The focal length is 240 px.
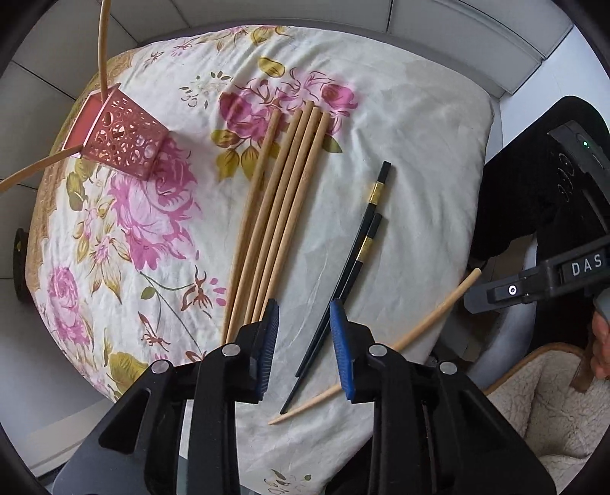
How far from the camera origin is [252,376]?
70mm

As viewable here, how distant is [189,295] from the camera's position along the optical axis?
20.1 centimetres

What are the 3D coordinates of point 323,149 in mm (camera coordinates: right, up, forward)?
(16, 87, 193)

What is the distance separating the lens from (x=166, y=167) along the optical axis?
21.4 cm

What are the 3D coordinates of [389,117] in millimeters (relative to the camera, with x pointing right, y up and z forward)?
(79, 124, 187)

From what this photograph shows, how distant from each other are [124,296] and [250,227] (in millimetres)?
180

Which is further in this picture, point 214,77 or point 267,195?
point 214,77

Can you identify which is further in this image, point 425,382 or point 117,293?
point 117,293

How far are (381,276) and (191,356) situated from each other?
0.633 ft

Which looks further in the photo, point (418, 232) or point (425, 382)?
point (418, 232)

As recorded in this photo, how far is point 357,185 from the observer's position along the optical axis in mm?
188

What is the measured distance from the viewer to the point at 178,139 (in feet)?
0.705

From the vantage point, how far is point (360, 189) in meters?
0.187

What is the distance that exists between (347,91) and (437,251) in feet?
0.569

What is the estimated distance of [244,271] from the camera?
192mm

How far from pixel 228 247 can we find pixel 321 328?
0.105m

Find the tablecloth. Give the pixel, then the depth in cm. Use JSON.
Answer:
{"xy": [400, 125], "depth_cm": 18.5}

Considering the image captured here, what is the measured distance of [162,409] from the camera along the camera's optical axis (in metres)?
0.047
